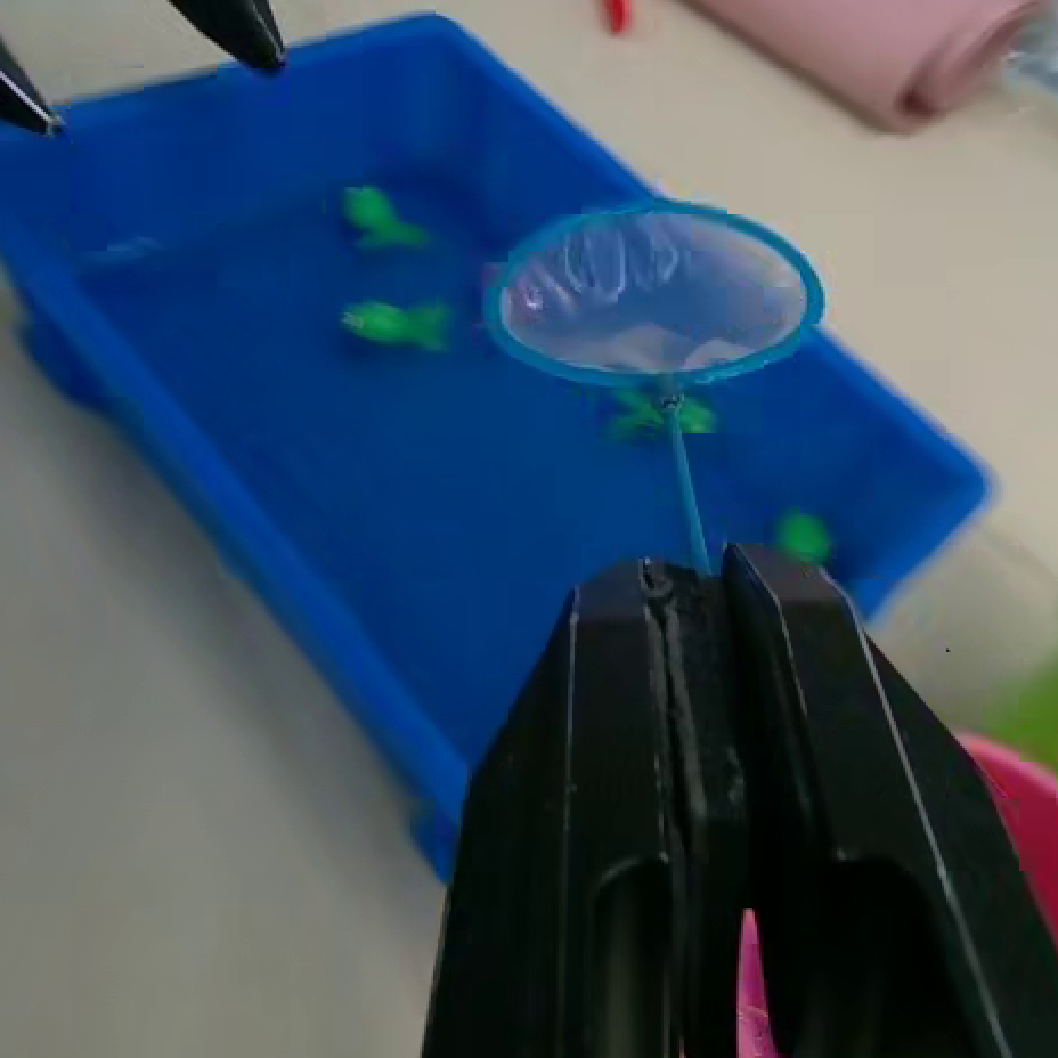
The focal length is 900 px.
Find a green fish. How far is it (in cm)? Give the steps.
Location: (388, 324)
Edge pixels: (342, 324), (447, 328)
Size in pixels = sqrt((447 - 342)**2 + (328 - 324)**2) = 105 px
Real size ~ 3.9 cm
Distance = focal length * real size / size in pixels = 900 * 3.9 / 105 = 33.4 cm
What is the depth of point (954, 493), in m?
0.293
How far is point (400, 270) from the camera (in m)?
0.361
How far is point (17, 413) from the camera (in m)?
0.300
